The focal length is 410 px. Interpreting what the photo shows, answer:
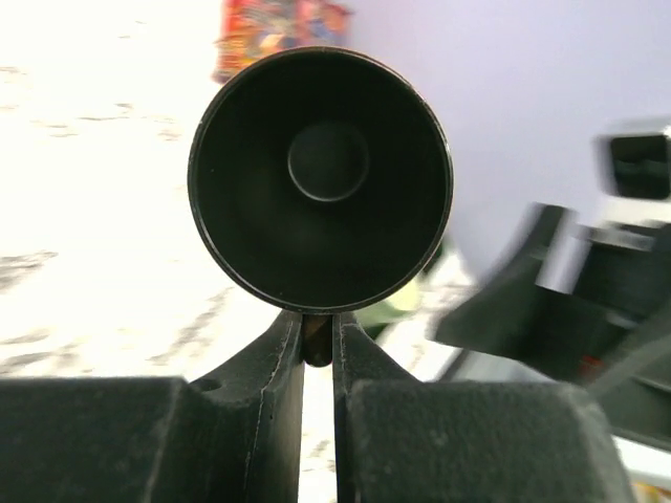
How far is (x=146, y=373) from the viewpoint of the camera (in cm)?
38.3

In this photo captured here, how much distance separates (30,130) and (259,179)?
36.9 cm

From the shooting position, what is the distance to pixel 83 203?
39.2 cm

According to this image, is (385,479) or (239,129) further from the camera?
(239,129)

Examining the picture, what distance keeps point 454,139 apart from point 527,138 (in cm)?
12.3

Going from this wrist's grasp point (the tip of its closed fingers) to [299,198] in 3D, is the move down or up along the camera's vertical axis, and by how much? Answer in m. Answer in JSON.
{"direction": "up", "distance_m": 0.041}

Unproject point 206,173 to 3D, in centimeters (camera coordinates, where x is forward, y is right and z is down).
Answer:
(11.0, -3.6, -2.2)

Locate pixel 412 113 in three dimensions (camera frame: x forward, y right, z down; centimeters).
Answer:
(11.1, 2.0, -3.9)

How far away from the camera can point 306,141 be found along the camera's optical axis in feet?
0.498

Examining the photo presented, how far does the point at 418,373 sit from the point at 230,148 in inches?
21.99

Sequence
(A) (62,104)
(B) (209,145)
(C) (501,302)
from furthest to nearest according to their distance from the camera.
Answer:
1. (A) (62,104)
2. (C) (501,302)
3. (B) (209,145)

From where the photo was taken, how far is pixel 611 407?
156 mm

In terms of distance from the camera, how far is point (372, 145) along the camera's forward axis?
14.5cm

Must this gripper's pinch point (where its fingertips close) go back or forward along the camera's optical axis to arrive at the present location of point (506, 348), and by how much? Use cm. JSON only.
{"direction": "forward", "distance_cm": 10.1}

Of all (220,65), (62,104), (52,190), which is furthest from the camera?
(220,65)

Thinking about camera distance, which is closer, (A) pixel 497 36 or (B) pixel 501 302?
(B) pixel 501 302

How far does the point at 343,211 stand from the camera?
0.521 feet

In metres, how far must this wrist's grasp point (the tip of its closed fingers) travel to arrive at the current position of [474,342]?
0.123

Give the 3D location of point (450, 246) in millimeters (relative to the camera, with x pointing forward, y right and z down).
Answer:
(771, 210, -18)

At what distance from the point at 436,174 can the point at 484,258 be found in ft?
2.359

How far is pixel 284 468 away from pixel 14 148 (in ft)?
1.417

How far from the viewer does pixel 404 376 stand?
80 mm

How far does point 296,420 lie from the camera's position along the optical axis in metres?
0.093

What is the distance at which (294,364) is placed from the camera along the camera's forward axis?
9.2 cm

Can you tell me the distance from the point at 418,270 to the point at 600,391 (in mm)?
99

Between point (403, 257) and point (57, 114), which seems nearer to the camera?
point (403, 257)

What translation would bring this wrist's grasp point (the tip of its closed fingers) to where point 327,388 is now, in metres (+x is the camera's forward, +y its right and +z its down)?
(0.355, -0.007, 0.143)
